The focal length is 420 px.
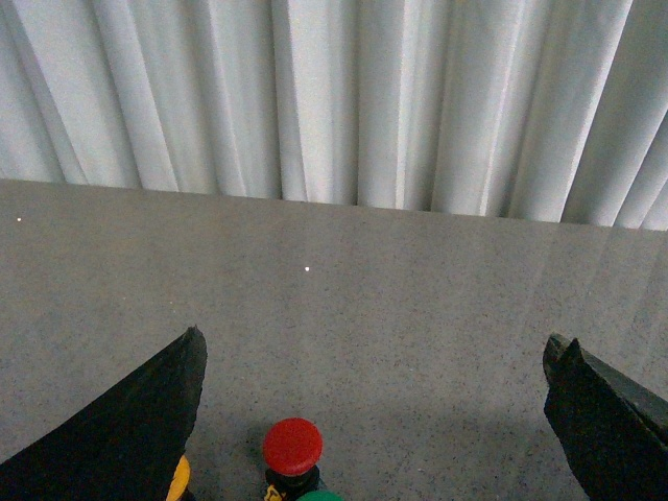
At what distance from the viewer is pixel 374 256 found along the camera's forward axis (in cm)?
59.6

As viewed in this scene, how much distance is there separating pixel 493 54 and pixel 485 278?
0.973ft

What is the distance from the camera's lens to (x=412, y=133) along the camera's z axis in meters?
0.66

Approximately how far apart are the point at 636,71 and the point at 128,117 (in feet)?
2.46

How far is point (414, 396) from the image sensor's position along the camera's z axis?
377 mm

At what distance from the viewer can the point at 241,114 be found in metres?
0.67

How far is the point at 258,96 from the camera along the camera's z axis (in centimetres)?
65.4

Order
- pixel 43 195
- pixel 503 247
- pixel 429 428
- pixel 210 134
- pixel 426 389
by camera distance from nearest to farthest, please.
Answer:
pixel 429 428, pixel 426 389, pixel 503 247, pixel 210 134, pixel 43 195

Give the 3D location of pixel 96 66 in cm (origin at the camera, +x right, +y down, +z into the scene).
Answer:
(-38.1, -30.6, 66.3)

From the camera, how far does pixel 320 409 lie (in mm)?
367

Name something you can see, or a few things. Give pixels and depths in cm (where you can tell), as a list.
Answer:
- red push button [293, 450]: 25.9 cm
- yellow button [180, 481]

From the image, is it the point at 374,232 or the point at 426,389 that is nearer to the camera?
the point at 426,389

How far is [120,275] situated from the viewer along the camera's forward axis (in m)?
0.55

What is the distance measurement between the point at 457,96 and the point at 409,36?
109 mm

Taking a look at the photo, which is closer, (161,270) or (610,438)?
(610,438)

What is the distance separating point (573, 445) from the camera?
0.09 m

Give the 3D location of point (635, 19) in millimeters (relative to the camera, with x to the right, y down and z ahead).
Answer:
(376, -296, 516)

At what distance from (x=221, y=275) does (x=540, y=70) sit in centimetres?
52.3
